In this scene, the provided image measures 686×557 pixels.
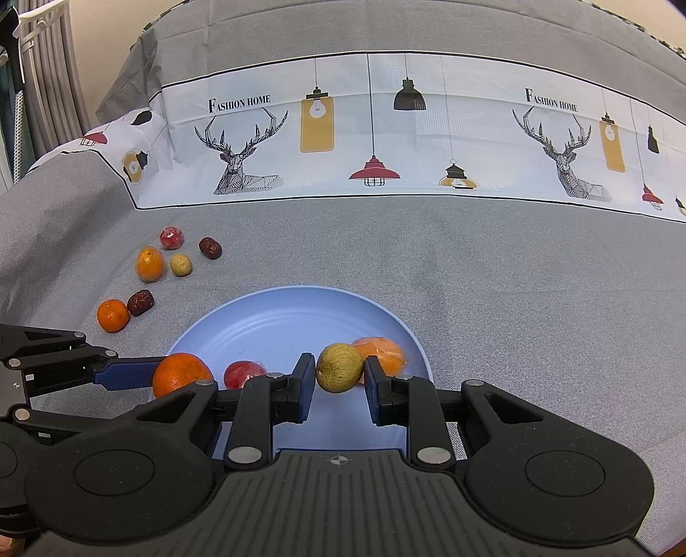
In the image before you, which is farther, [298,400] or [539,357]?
[539,357]

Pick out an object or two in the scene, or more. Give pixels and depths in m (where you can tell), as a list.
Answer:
- yellow-green fruit (338, 372): 0.138 m
- wrapped orange (383, 353)

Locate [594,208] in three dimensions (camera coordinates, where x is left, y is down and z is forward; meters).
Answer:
(-0.434, -0.136, 0.410)

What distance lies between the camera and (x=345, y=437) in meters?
0.19

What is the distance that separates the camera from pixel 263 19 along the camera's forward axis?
446mm

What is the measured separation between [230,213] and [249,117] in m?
0.23

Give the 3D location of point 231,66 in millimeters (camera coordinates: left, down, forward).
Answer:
(212, -431, 490)

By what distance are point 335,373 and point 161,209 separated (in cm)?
49.1

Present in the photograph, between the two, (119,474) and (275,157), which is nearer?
(119,474)

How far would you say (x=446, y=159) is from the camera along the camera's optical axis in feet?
1.63

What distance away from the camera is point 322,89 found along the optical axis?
19.88 inches

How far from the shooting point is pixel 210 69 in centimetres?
49.0

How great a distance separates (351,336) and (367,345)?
0.04m

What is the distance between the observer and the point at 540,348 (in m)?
0.23

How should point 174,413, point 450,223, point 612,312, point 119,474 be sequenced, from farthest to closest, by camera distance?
point 450,223 > point 612,312 > point 174,413 > point 119,474

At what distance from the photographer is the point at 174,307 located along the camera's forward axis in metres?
0.30

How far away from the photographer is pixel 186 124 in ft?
1.76

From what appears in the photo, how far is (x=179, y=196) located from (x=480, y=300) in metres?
0.51
